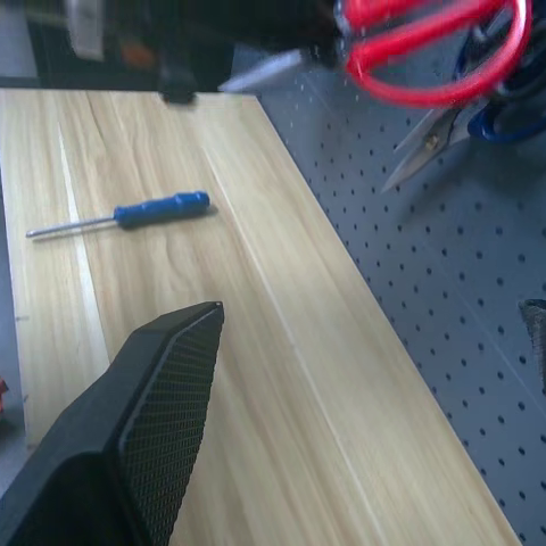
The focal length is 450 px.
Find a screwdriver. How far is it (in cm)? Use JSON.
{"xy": [182, 205], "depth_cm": 41.9}
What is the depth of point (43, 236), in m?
0.364
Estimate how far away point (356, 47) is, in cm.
21.7
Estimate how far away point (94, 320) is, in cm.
33.1
